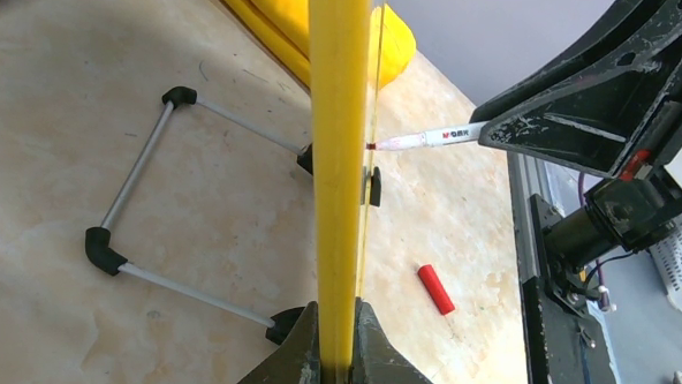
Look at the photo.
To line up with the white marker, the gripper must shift right.
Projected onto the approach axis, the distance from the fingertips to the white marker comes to 150 mm.
